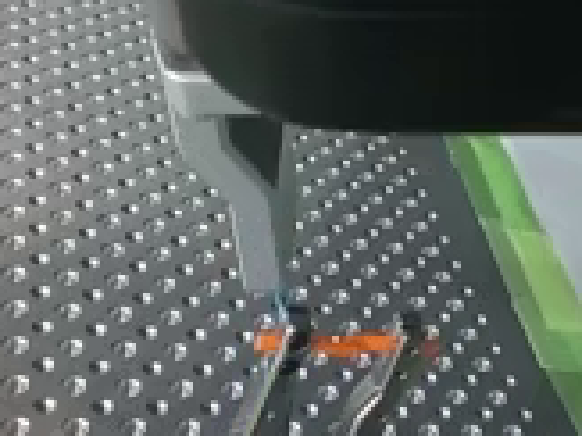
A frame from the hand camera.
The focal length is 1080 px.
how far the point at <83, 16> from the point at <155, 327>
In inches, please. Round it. ~10 in
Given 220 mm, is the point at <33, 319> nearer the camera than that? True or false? false
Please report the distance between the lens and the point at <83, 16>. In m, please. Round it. I'd estimate 0.64 m.
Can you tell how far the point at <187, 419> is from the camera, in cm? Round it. Maybe 41 cm.
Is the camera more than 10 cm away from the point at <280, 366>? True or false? true
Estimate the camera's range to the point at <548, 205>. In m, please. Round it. About 0.62 m from the camera.
